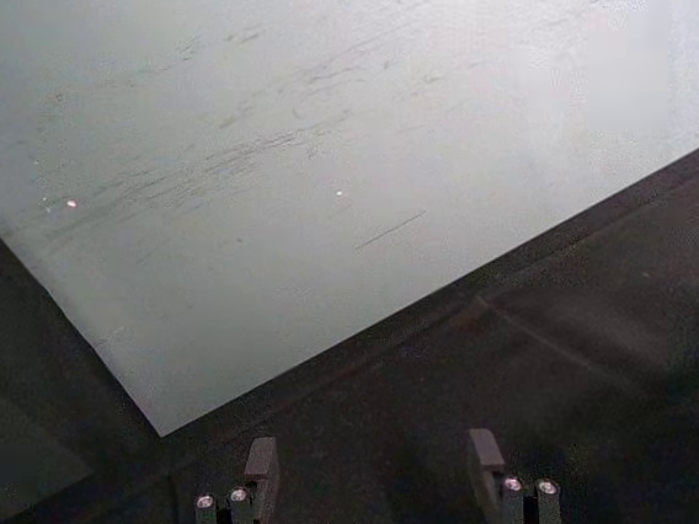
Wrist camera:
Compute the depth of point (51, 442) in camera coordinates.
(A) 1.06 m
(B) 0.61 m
(B)
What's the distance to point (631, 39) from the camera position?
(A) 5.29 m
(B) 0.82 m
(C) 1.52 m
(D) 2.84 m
(B)
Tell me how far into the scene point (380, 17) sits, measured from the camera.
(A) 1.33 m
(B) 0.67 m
(B)
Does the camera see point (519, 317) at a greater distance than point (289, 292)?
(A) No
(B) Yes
(A)
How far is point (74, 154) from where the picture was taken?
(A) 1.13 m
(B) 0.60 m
(B)
